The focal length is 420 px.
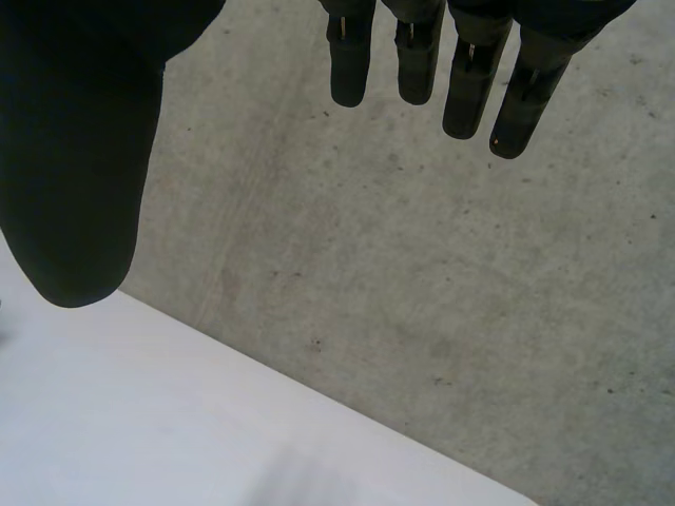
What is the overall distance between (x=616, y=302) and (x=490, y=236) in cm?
20.1

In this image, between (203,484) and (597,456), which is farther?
(597,456)

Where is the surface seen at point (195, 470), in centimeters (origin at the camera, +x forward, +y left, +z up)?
(42.1, 14.1, -22.6)

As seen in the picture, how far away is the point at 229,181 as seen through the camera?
703mm

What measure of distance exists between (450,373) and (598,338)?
0.727 feet

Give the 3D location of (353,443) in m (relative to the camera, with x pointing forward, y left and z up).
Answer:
(0.586, -0.028, -0.274)

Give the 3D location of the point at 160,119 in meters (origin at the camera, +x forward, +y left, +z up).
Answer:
(0.719, 0.301, 0.226)

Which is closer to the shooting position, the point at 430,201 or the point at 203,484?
the point at 203,484

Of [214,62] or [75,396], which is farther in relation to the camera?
[214,62]

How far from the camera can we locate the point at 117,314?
66.7cm

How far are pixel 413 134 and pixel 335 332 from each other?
34.1 centimetres

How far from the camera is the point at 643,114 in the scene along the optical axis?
57.7 cm

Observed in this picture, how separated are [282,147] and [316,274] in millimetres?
217

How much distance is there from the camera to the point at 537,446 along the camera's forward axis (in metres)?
0.639

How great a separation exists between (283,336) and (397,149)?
361mm

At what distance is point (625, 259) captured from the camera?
59.6 centimetres

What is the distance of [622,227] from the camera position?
0.593m

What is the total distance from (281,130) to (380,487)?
540mm

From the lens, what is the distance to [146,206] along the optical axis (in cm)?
73.4

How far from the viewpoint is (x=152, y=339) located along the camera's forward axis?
0.637 meters

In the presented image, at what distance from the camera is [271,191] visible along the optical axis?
691 mm
